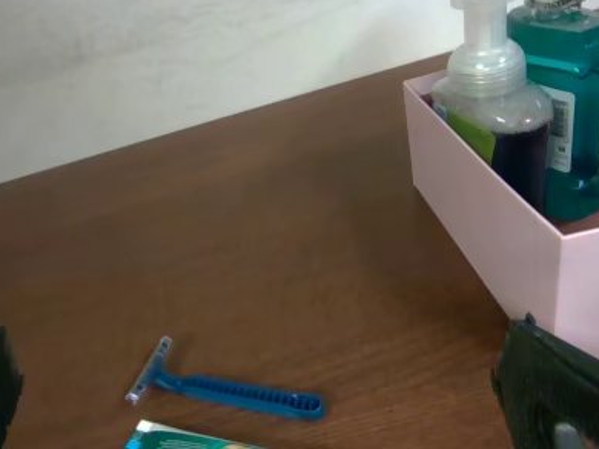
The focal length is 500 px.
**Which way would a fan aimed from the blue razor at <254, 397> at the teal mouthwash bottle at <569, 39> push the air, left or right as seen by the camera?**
right

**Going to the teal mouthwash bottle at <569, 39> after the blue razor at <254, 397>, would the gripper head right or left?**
right

